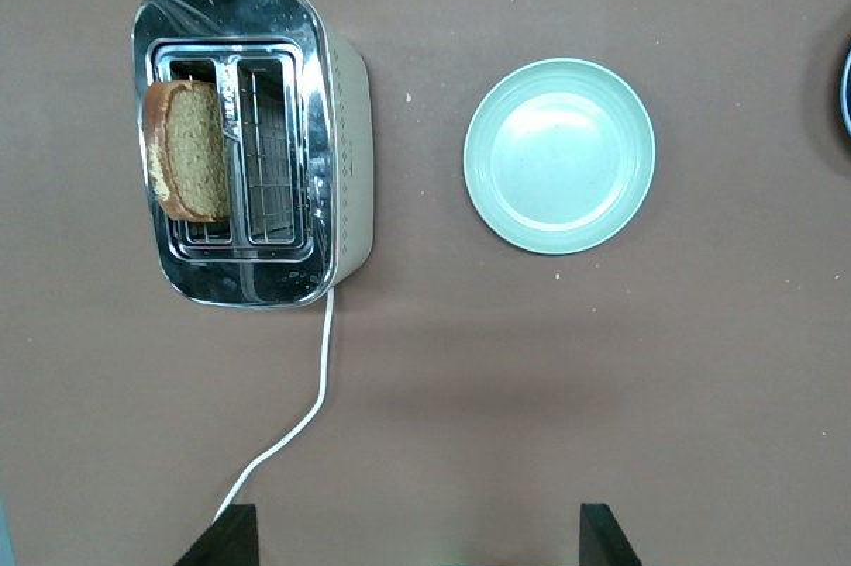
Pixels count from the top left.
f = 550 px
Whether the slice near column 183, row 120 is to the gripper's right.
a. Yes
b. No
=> b
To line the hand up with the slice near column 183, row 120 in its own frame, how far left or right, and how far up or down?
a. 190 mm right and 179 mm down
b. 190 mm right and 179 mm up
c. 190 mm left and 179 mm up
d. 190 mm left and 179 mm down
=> c
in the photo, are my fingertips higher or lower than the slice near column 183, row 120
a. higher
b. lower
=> b
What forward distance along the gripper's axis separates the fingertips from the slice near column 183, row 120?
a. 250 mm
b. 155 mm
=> a
